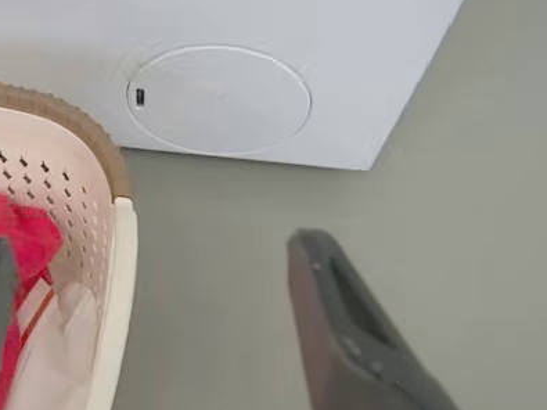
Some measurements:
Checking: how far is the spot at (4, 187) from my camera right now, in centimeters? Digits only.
37.1
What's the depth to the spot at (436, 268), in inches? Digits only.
18.1
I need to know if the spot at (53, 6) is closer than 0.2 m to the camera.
no
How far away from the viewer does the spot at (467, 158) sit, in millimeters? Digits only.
498
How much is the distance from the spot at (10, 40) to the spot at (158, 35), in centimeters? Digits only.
8.3
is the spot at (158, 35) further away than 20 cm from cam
yes
